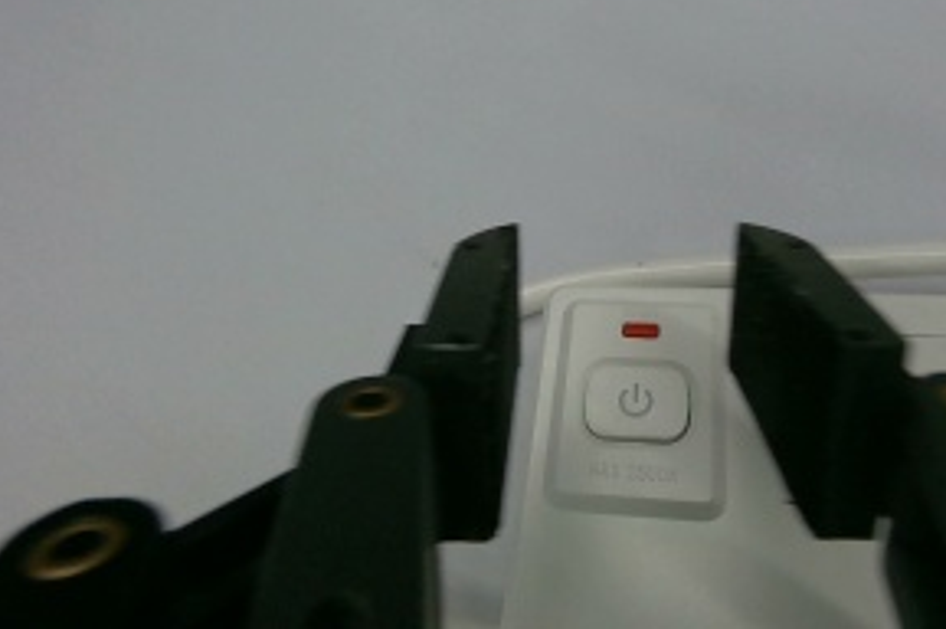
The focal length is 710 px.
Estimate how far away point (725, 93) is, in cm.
19.5
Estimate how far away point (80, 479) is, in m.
0.152
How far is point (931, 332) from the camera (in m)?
0.122
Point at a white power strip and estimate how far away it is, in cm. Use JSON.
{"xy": [666, 542], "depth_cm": 10.9}
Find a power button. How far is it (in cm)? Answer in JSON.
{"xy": [636, 391], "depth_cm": 12.2}
